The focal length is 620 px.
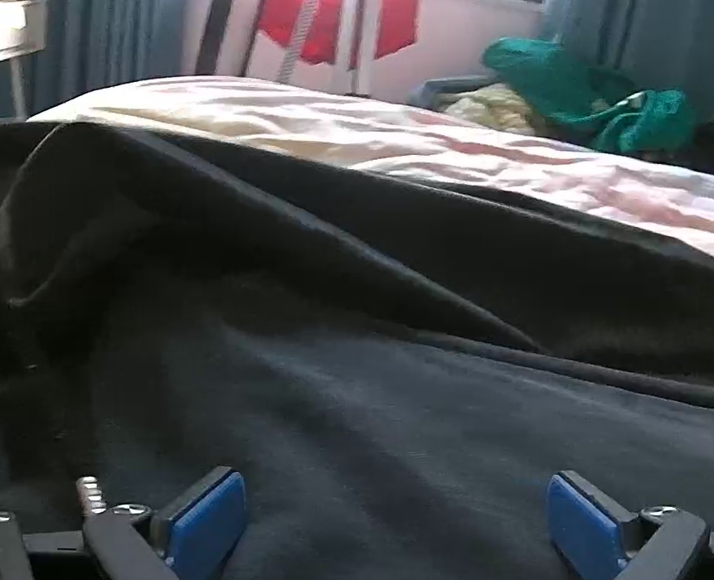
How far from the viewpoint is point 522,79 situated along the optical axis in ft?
5.073

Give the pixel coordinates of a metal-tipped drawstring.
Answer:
[89, 490]

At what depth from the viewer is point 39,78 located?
1782 mm

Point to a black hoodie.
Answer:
(361, 352)

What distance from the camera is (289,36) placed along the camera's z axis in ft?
4.487

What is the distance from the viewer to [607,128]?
142.1 cm

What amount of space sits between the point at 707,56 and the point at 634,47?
24.5 cm

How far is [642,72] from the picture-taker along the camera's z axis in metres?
1.638

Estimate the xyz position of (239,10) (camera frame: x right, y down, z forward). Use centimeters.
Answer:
(-23.4, -54.4, 110.6)

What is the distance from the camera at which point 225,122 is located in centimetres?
58.3

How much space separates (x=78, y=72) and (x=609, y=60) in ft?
5.386

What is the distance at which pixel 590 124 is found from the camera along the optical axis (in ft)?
4.752

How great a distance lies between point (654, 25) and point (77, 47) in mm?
1777

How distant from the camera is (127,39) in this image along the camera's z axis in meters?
1.724

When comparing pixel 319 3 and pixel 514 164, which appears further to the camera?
pixel 319 3

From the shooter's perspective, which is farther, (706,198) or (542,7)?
(542,7)

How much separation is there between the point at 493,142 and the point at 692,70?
1363 mm

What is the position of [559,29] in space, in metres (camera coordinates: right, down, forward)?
(0.573, -0.768, 1.624)

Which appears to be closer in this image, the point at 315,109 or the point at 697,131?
the point at 315,109
